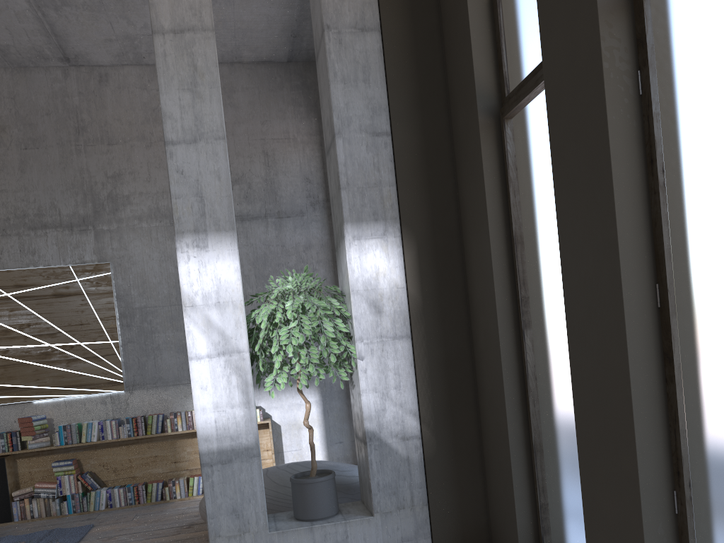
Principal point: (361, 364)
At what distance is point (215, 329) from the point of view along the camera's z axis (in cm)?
419

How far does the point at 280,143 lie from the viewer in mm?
7610

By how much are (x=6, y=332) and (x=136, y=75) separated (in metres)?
3.35

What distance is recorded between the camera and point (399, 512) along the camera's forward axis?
4441mm

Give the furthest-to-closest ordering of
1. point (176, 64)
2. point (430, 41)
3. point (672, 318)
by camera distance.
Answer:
point (430, 41) > point (176, 64) > point (672, 318)

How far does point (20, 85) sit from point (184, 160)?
439 cm

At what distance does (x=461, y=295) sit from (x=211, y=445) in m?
2.05

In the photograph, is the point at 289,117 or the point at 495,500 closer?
the point at 495,500

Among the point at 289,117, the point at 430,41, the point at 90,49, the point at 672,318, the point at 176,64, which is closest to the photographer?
the point at 672,318

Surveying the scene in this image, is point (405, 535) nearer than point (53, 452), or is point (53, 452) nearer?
point (405, 535)

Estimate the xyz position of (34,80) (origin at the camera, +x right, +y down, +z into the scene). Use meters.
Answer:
(-3.75, -3.26, 7.10)

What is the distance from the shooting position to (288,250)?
7.65 metres

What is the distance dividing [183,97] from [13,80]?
429cm

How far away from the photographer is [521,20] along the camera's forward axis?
3696mm

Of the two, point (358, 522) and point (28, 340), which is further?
point (28, 340)

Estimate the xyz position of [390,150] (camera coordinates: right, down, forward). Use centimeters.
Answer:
(20, -151, 439)

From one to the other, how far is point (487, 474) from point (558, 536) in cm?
72

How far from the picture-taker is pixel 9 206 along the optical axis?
707 cm

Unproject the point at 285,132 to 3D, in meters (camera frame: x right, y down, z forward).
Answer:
(-0.93, -2.86, 7.62)

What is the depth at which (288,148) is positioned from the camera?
7.63 m

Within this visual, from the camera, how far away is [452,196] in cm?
447

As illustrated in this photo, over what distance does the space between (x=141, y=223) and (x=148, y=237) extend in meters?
0.18

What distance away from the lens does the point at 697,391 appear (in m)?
2.57
